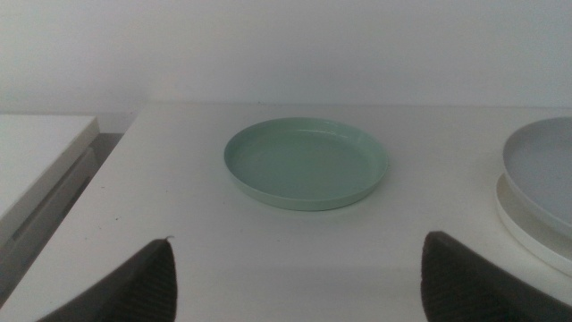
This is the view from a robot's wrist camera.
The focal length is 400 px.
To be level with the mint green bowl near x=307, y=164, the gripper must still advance 344 mm.
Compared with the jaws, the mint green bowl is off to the right.
